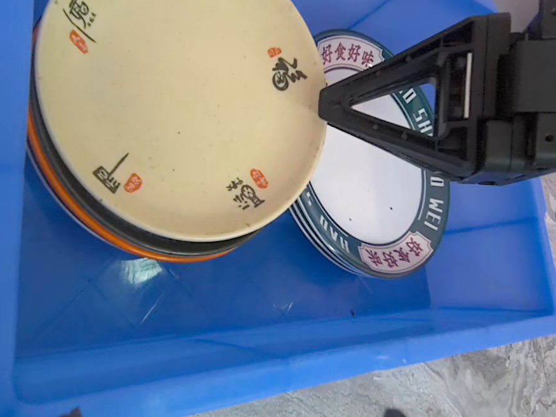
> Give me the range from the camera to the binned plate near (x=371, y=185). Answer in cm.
34.5
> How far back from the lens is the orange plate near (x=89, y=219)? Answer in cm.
18.2
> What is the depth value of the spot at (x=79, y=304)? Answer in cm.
21.1
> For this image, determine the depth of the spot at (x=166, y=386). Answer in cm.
14.0
